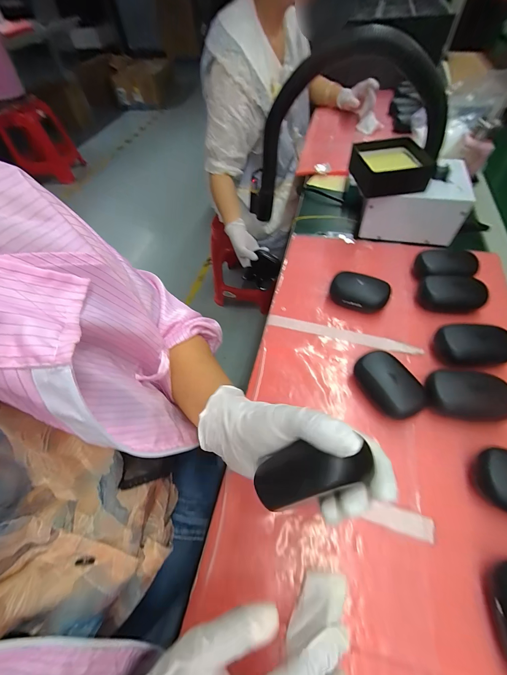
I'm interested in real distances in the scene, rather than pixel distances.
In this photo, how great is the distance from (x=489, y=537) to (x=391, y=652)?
131mm

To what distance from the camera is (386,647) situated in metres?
0.215

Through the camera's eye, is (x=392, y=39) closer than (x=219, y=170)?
Yes

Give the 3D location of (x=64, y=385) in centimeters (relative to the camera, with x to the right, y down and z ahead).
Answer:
(-9.8, 2.5, 13.8)

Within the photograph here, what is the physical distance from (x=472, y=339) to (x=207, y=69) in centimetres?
87.3

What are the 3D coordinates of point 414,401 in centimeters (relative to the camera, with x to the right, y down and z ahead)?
(17.9, 7.1, 29.9)

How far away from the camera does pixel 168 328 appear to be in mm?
305

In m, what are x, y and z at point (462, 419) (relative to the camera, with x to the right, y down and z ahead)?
(0.239, 0.094, 0.307)

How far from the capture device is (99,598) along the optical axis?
17.3 cm

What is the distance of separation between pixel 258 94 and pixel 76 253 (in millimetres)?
806

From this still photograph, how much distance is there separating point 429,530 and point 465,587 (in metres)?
0.044

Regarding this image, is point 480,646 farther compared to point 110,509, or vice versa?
point 480,646

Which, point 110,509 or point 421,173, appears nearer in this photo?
point 110,509

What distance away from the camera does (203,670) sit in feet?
0.552

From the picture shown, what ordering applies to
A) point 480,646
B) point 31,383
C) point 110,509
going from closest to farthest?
point 31,383 → point 110,509 → point 480,646

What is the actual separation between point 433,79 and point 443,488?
1.766 ft

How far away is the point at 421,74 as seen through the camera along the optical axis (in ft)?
1.241

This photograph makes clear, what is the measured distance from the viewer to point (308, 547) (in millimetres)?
255

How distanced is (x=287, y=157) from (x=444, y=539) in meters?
1.048

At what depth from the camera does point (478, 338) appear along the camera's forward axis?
1.067 feet

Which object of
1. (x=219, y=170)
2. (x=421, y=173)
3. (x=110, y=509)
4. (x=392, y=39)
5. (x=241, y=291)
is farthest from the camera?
(x=241, y=291)

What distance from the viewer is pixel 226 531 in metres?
0.269

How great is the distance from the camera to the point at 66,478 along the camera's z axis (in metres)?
0.168
